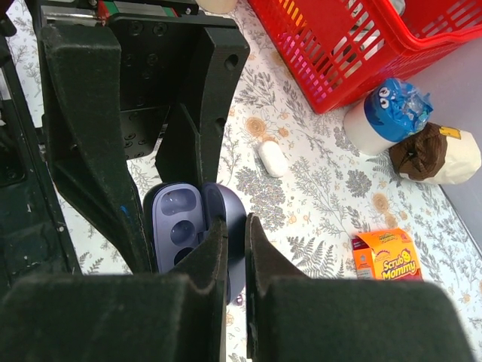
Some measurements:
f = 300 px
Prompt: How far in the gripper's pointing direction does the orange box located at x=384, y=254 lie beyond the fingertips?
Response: 0.146 m along the approach axis.

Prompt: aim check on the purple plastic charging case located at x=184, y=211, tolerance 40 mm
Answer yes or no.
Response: Yes

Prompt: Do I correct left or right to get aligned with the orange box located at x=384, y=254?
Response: Pretty sure it's right.

